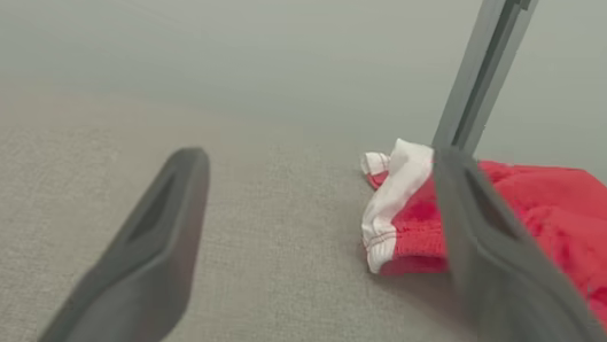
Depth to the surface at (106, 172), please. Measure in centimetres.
36.4
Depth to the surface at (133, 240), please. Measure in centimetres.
8.6
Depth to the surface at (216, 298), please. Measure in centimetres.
28.9
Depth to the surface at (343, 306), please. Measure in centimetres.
30.2
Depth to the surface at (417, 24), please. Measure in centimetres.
73.0
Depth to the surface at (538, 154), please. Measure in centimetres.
82.6
